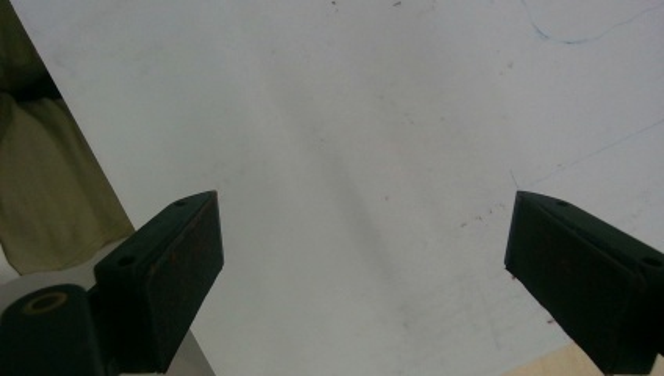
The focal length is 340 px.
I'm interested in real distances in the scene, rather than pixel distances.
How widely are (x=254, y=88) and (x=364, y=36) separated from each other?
0.08 metres

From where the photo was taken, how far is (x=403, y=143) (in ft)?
0.76

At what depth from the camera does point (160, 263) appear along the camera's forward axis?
6.2cm

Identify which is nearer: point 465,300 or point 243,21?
point 243,21

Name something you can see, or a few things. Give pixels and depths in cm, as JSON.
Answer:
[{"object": "white mat", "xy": [353, 118], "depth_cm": 22.8}]

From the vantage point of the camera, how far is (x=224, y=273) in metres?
0.24

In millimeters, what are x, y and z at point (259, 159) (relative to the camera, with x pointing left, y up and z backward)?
(49, 19, -230)

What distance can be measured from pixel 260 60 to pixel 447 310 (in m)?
0.22

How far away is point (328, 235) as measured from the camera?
9.28 inches

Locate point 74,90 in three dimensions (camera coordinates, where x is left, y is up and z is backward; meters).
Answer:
(0.170, 0.064, -0.223)

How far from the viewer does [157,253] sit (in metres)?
0.06

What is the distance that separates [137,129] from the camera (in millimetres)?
226

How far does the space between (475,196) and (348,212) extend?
0.291 feet

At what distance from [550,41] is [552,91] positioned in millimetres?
33

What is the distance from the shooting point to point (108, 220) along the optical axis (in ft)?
1.14

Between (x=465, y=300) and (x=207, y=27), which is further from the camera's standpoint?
(x=465, y=300)

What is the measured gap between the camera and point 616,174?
0.24 metres
